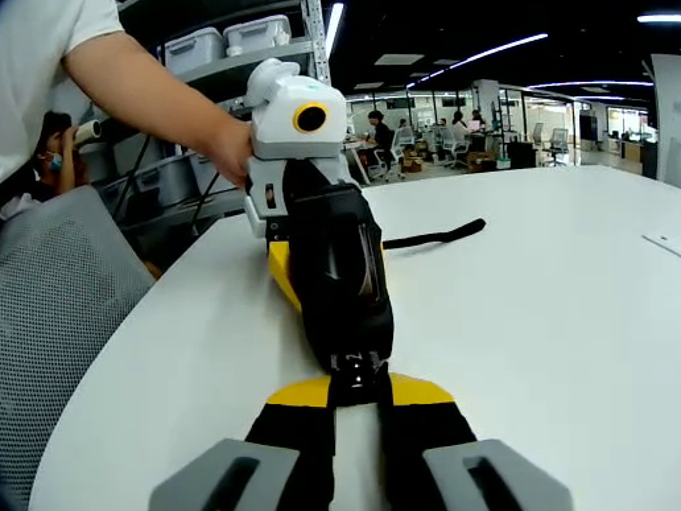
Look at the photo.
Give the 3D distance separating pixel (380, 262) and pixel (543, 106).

Measured in 3D, the distance from pixel (380, 262) to pixel (543, 106) is 6.776 m.

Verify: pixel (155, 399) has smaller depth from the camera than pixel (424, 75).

yes

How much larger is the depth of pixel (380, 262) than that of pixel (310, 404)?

Taking pixel (310, 404) as the reference, pixel (380, 262) is farther away by 0.046 m.

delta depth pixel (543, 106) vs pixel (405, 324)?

The depth gap between pixel (405, 324) and the farther pixel (543, 106) is 4.059 m.

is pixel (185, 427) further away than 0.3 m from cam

no

